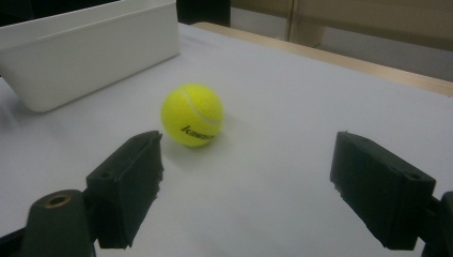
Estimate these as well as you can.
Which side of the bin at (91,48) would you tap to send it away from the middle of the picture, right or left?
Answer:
Right
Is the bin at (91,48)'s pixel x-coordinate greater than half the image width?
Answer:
No
